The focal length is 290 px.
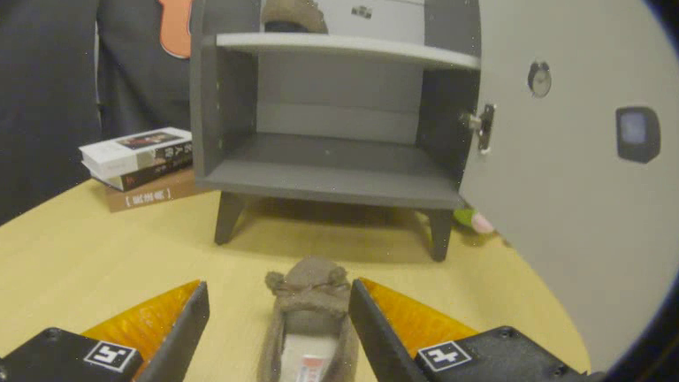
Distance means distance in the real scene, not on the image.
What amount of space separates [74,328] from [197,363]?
0.157 metres

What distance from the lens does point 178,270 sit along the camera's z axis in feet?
1.099

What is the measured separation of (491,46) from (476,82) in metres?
0.068

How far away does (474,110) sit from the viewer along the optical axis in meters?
0.349

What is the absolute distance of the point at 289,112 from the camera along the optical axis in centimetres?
58.3

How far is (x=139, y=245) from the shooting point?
36.3cm

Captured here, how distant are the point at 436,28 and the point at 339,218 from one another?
1.489 ft

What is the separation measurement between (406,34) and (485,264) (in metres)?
0.513

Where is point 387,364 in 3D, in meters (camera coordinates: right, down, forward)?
(0.023, 0.074, 0.090)

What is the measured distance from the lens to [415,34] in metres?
0.504

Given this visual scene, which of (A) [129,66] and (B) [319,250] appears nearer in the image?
(B) [319,250]

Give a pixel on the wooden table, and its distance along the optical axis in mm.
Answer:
[72,258], 282 mm

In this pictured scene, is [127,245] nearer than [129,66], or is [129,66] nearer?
[127,245]

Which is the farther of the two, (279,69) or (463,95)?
(279,69)

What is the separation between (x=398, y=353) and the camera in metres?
0.086

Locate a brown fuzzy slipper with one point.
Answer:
(309, 342)

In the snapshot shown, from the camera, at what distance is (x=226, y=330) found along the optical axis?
263 millimetres

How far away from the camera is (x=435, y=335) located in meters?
0.097

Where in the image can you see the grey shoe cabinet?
(332, 28)

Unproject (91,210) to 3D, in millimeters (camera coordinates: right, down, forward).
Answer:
(-476, 50, 413)
